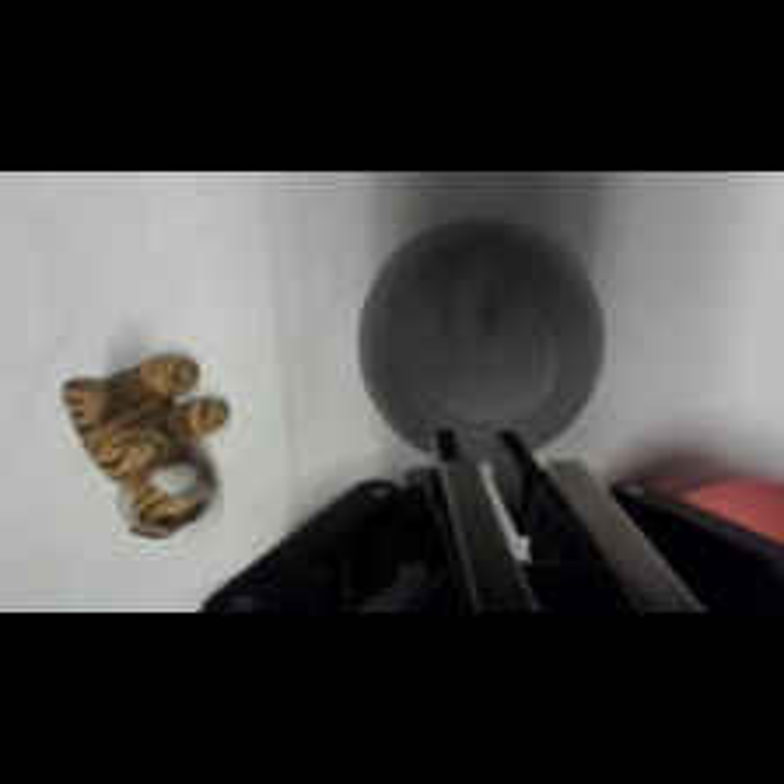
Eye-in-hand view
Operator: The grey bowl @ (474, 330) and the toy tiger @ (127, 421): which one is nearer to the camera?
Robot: The grey bowl.
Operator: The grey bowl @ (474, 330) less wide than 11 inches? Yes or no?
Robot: Yes.
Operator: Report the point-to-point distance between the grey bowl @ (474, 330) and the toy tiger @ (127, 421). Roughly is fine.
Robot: ~10 inches.
